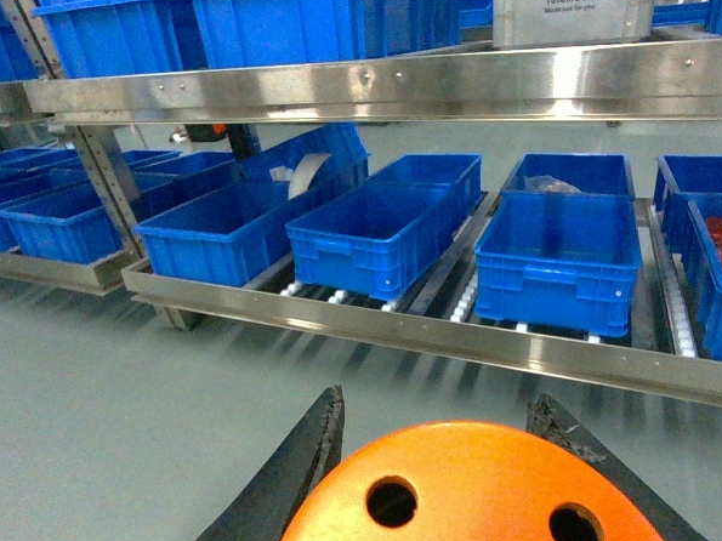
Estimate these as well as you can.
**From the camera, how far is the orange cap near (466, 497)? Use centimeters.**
Estimated at 6.1 centimeters.

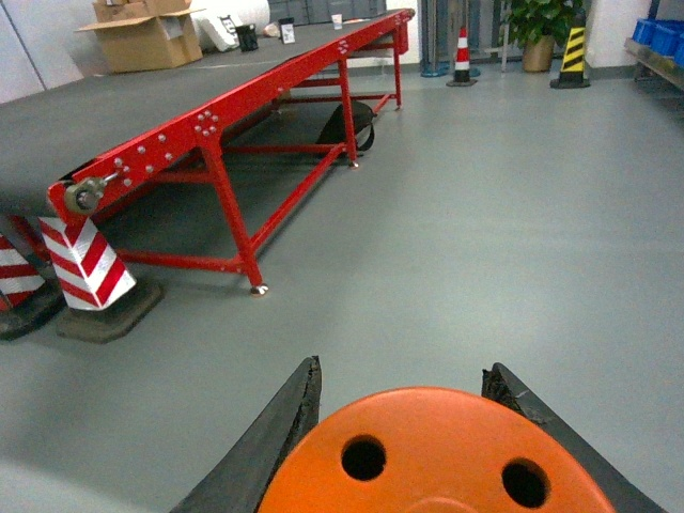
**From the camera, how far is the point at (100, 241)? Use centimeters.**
Estimated at 173.4 centimeters.

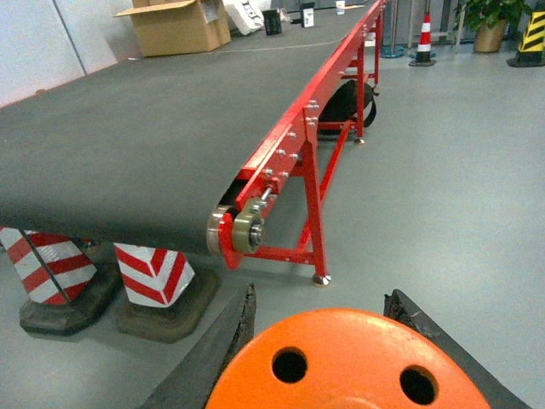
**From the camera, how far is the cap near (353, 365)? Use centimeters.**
Estimated at 6.3 centimeters.

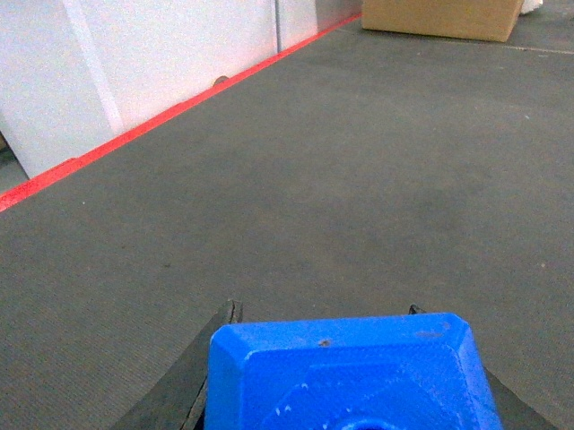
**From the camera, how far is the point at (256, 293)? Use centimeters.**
Estimated at 36.9 centimeters.

